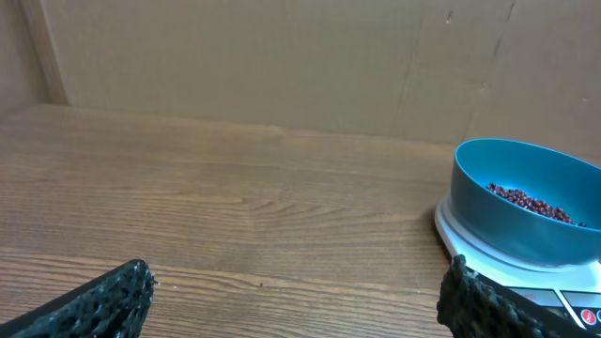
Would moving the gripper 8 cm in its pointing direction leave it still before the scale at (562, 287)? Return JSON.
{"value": true}

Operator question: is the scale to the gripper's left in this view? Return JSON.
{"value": false}

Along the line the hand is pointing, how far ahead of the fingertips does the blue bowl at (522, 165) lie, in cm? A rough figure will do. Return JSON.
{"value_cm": 27}

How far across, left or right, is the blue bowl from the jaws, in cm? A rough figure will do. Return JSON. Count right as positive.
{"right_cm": 27}

